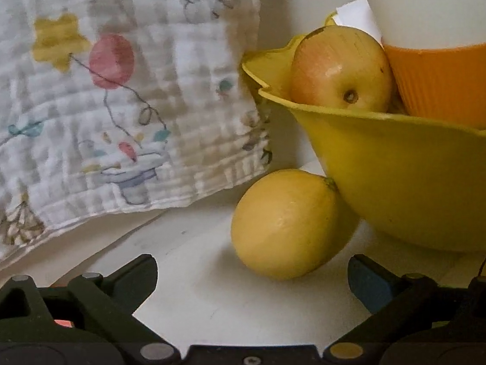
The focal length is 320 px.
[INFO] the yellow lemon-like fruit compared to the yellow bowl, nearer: the yellow bowl
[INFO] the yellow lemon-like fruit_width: 63mm
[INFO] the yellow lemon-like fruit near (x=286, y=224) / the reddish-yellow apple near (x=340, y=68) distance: 78mm
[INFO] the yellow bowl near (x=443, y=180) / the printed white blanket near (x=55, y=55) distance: 175mm
